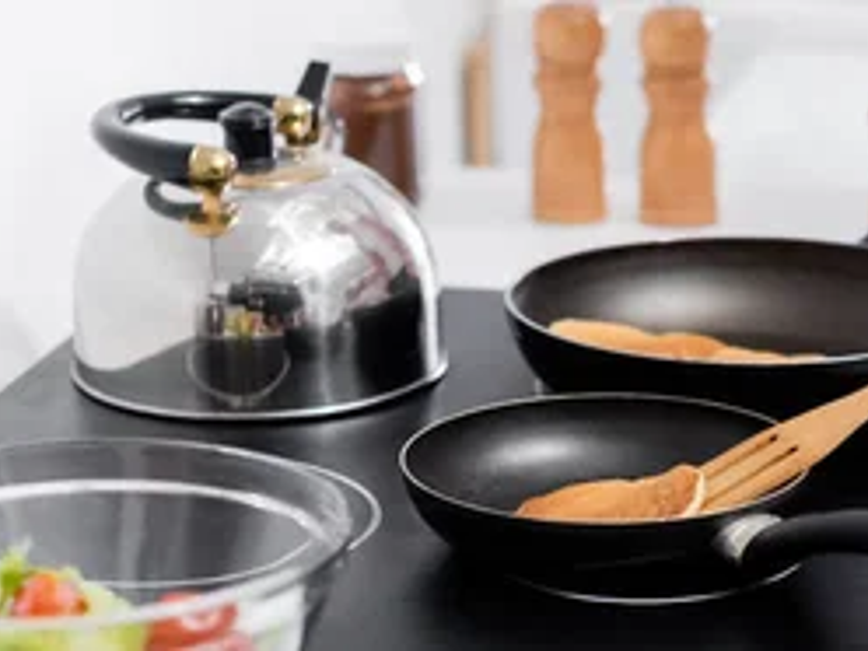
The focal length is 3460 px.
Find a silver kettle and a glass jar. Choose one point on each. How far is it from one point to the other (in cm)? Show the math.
Silver kettle: pixel (250, 267), depth ~ 196.8 cm
Glass jar: pixel (379, 110), depth ~ 260.2 cm
Gap across the image ~ 12.9 cm
Depth gap = 260.2 - 196.8 = 63.4 cm
Distance = sqrt(gap across the image**2 + depth gap**2) = sqrt(12.9**2 + 63.4**2) = 64.7 cm
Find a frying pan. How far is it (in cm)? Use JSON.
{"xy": [645, 554], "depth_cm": 172.8}
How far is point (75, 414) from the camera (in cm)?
199.7
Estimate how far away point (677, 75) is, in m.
2.71
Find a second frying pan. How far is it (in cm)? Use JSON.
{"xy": [761, 302], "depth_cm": 226.1}
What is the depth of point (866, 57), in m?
3.29
